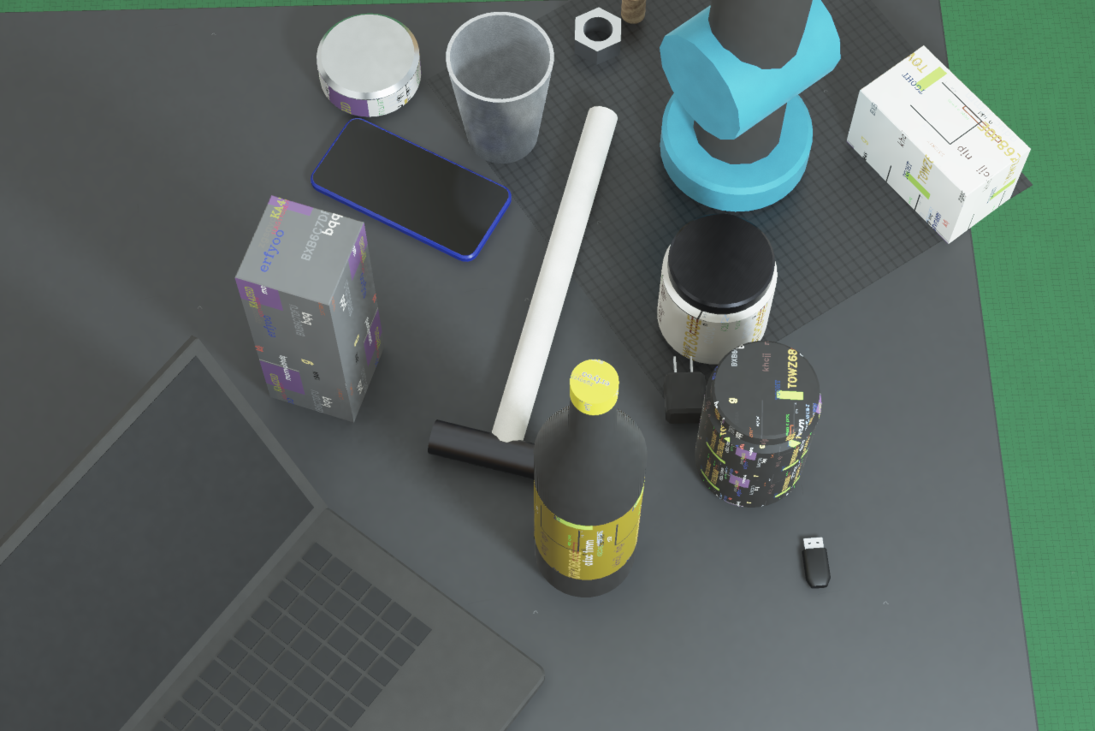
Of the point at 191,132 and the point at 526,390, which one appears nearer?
the point at 526,390

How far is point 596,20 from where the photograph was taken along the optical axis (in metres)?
1.69

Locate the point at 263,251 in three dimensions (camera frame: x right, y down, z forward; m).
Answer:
(-0.196, -0.079, 1.383)

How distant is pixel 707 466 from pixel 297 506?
0.31 m

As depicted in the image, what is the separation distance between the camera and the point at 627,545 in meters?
1.42

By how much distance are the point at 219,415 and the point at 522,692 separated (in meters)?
0.29

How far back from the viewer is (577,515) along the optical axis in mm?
1337

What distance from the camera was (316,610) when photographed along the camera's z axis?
146.9 cm

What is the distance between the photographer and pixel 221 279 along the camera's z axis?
1600mm

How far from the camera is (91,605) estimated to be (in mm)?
1375

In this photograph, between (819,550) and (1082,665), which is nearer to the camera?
(819,550)

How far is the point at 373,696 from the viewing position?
144.2 centimetres

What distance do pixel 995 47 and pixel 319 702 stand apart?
66.72 inches

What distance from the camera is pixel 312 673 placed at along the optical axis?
4.754ft

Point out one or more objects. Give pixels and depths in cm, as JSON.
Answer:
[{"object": "nut", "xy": [600, 24], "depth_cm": 169.3}, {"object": "plug", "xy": [683, 395], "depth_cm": 153.0}]

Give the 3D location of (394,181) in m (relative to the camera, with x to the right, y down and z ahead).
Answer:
(-0.124, -0.149, 1.630)

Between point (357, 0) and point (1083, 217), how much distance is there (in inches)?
40.94
